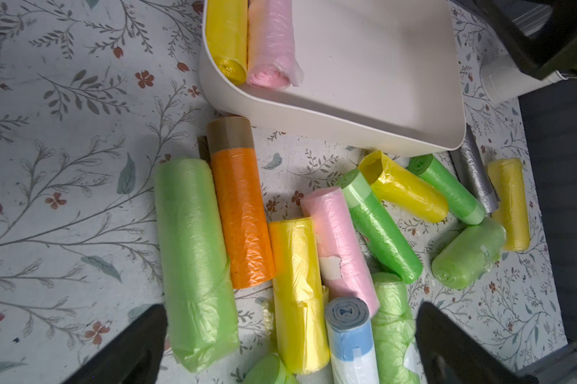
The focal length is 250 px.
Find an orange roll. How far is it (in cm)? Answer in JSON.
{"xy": [240, 213], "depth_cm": 22.7}
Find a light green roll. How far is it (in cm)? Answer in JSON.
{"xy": [194, 261], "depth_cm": 19.6}
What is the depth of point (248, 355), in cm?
24.6
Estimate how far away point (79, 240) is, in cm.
20.2
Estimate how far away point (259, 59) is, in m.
0.255
